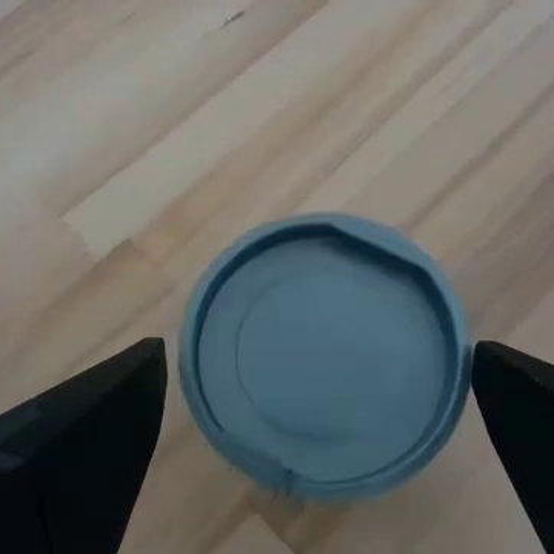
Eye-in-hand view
how much sideways and how much vertical for the gripper to target the grey-blue-topped round metal can @ (325, 354)
(in inches) 0.0 to the left, then 0.1 up
